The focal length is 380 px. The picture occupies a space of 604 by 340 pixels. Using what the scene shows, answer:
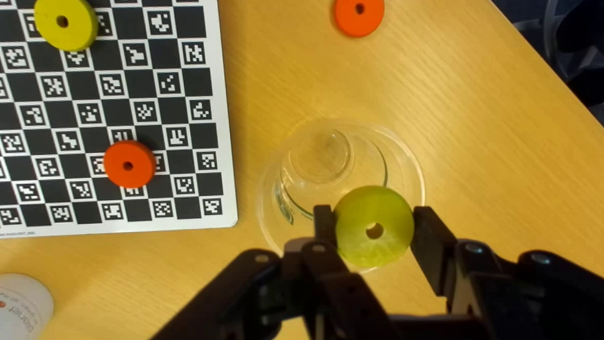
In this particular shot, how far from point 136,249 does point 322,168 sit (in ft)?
0.575

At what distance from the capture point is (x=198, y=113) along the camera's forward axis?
0.936 ft

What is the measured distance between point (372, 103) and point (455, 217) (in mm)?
130

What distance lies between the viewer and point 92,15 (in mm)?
251

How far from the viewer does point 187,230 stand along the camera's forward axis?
0.327 m

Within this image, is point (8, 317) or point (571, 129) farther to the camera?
point (571, 129)

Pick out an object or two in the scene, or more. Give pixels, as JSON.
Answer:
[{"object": "clear cup", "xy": [320, 184]}]

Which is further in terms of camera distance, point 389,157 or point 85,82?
point 389,157

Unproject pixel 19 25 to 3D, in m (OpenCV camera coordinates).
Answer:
(-0.188, -0.096, 0.257)

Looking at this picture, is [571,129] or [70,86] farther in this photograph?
[571,129]

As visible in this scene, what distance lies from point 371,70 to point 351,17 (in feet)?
0.141

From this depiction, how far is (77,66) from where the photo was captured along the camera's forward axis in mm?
269

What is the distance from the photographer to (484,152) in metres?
0.325

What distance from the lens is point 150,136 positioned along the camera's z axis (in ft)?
0.948

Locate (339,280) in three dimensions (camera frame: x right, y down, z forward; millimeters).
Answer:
(10, 29, 101)

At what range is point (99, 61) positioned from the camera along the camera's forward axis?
10.56 inches

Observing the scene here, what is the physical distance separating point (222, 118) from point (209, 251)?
0.402 ft

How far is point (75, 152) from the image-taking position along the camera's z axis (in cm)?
29.0
